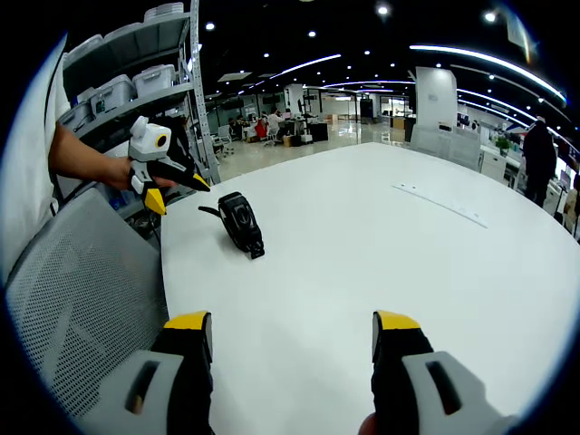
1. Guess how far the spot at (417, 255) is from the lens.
26 centimeters
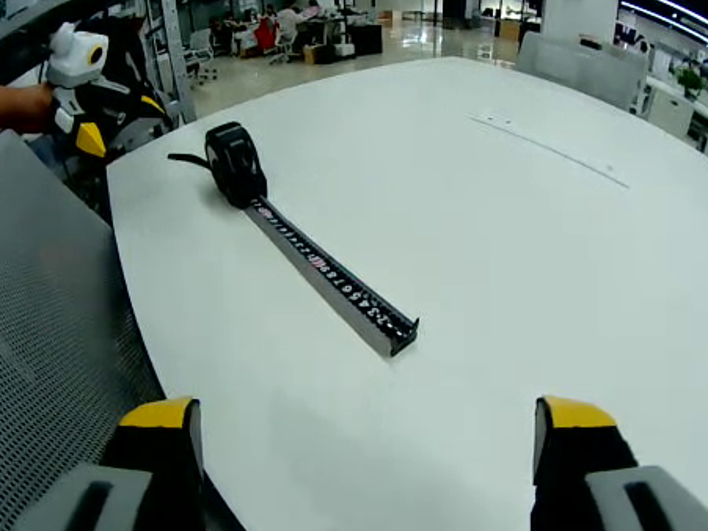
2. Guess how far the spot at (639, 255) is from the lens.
26 centimeters
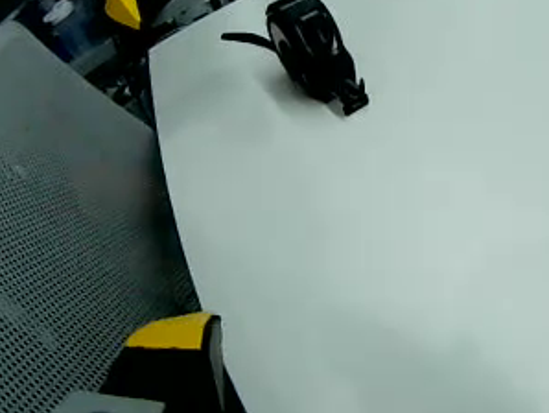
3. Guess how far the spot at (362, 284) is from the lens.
21 centimeters
